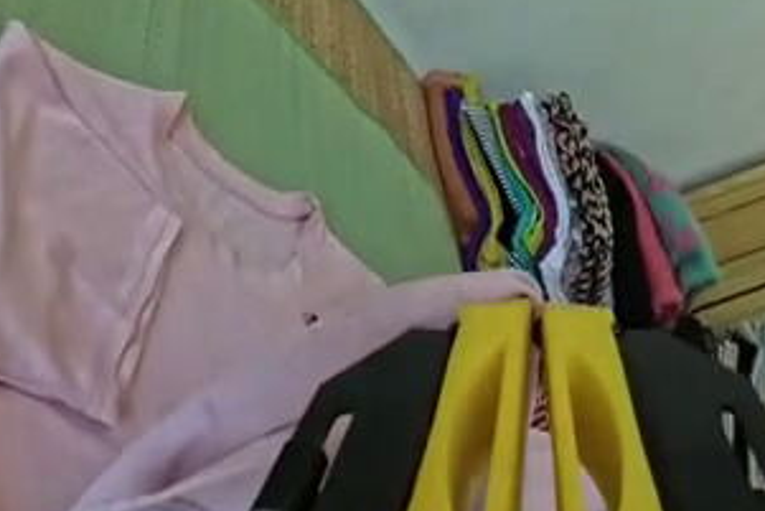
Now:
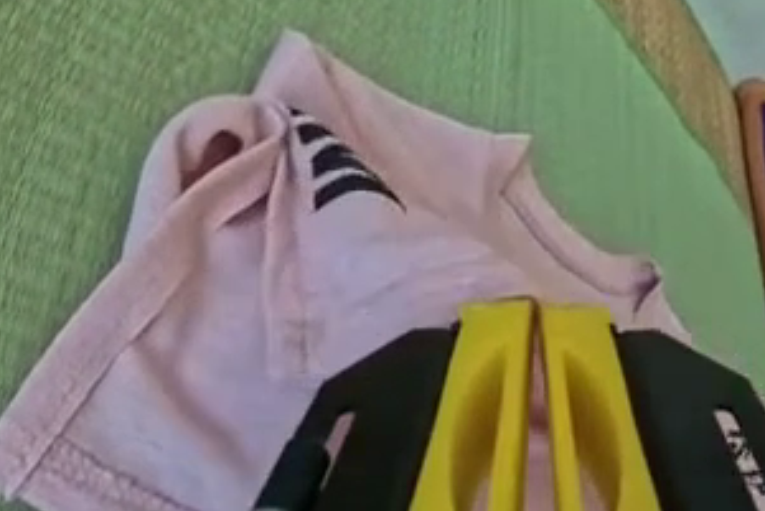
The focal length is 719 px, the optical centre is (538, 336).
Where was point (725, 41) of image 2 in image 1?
[404, 39]
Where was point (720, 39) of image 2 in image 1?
[400, 37]
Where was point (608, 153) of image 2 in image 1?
[270, 120]
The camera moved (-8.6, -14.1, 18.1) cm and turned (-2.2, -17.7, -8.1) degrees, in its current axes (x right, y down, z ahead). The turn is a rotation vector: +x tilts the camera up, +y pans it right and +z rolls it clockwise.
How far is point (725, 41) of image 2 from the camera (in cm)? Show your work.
In image 1: (404, 39)
Lens distortion: too large to triangulate
Estimated depth ≈ 120.7 cm
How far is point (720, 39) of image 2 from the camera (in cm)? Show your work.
In image 1: (400, 37)
Lens distortion: too large to triangulate
Estimated depth ≈ 120.0 cm
